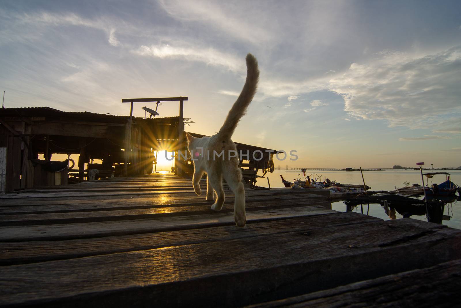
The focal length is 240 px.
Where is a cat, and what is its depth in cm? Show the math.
Position in the image: (228, 157)
Opposite edges: (212, 208), (246, 55)
Span in pixels = sqrt((246 - 212)^2 + (208 - 55)^2) = 157 px
True span ≈ 48.0 cm
Distance from the camera = focal length * true span / span in pixels = 240 * 48.0 / 157 = 73.4 cm
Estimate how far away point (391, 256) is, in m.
0.531
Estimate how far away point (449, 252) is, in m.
0.548
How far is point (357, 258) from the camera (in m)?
0.521
